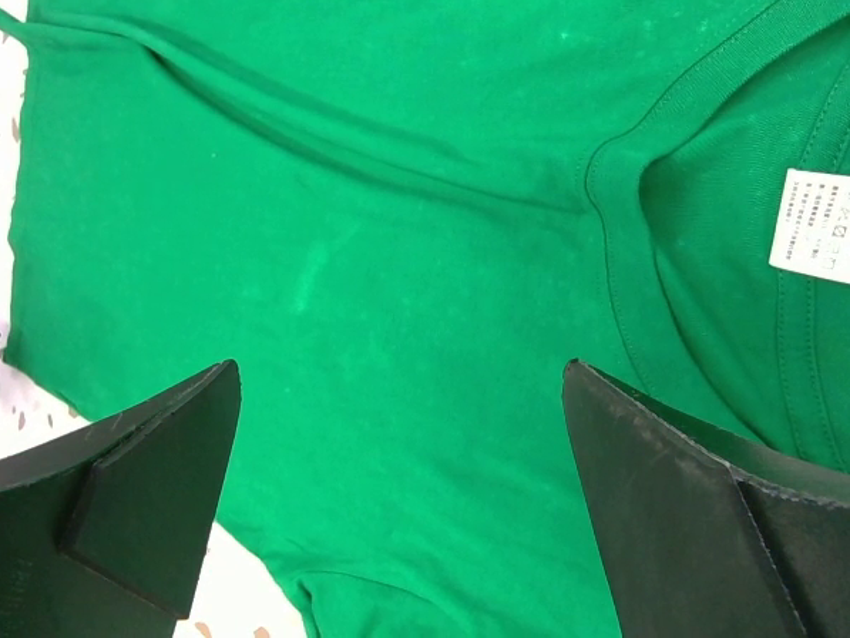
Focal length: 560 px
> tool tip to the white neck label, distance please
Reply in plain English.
Around 0.138 m, I'd say.
